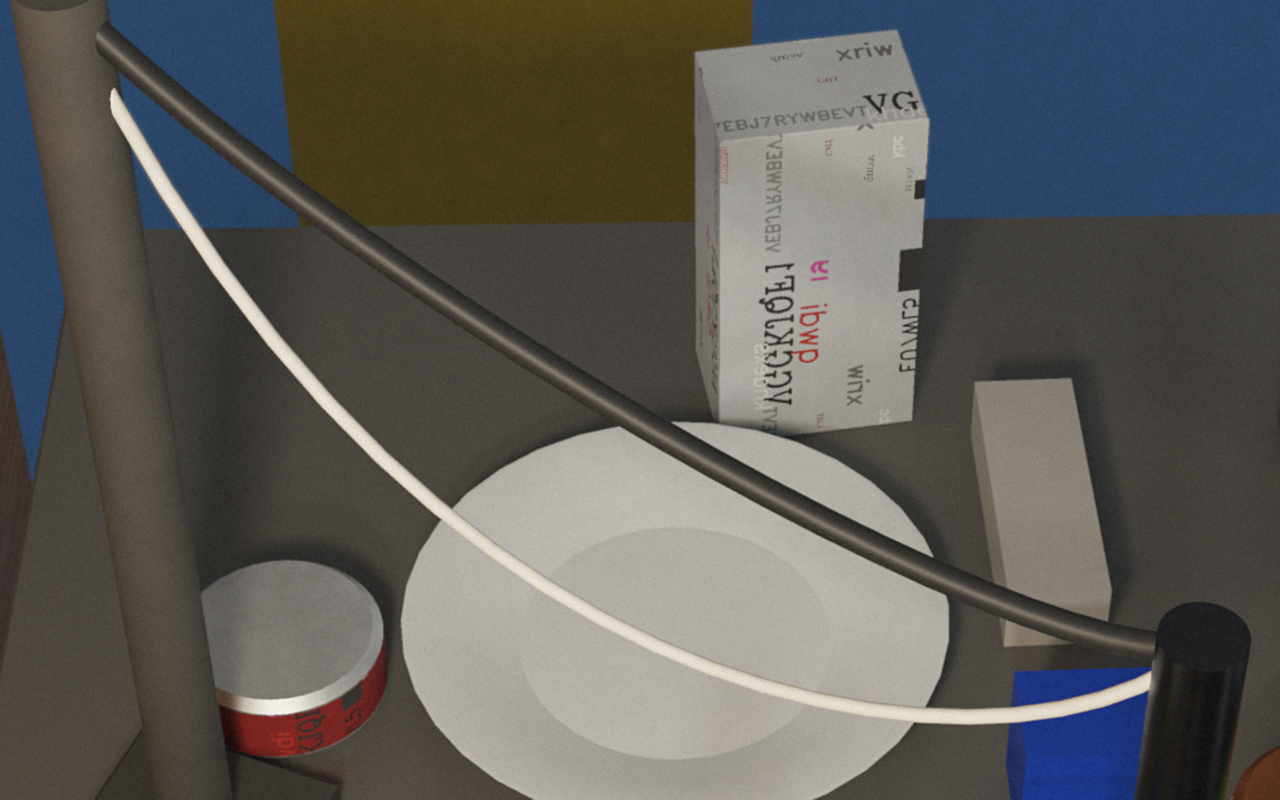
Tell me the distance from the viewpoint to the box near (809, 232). 140 cm
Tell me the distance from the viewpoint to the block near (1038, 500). 141 cm
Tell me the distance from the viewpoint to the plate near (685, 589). 141 cm
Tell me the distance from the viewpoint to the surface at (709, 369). 149 cm
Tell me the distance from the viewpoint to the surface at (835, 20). 324 cm
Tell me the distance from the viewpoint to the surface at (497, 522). 143 cm
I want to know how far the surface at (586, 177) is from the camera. 266 cm
